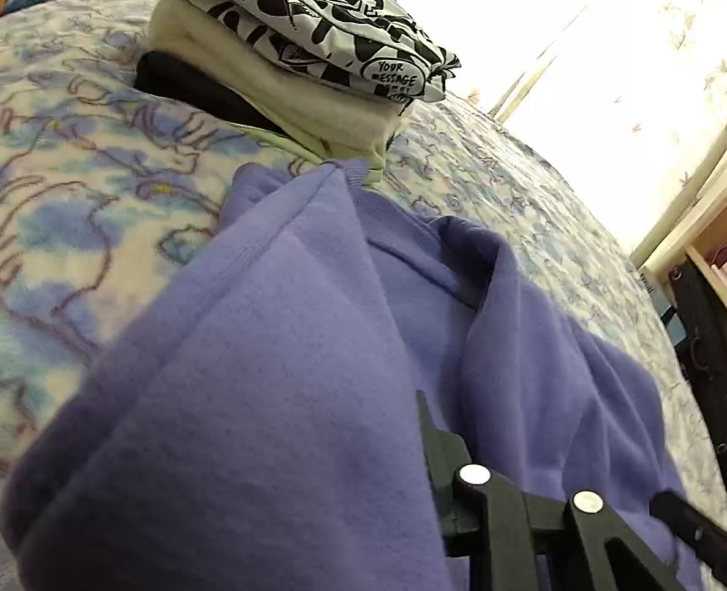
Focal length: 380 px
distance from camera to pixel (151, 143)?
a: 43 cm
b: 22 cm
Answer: b
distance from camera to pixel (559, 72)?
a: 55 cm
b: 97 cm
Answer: b
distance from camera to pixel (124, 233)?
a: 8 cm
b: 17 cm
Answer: b
